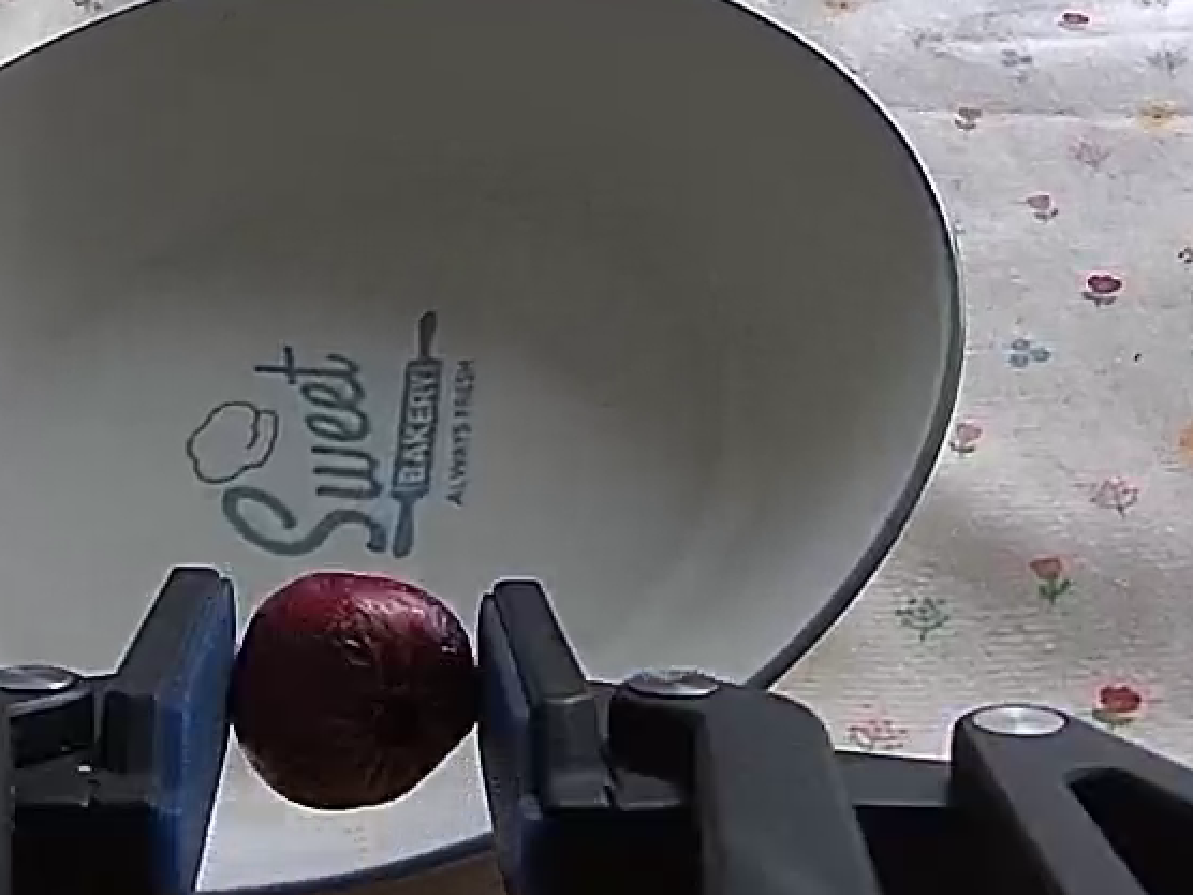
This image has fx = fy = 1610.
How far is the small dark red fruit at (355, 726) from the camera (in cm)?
13.0
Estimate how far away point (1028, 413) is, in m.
0.243
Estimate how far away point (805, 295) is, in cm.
24.4
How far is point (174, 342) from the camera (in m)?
0.293
